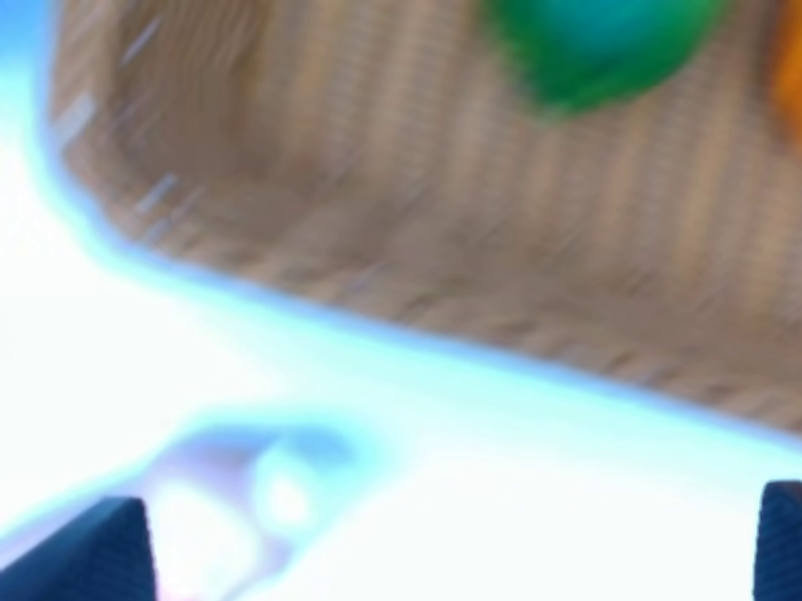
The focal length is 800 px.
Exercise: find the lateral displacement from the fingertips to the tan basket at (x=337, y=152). Close to 31mm left.
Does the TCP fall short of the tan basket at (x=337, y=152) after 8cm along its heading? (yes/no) Yes.
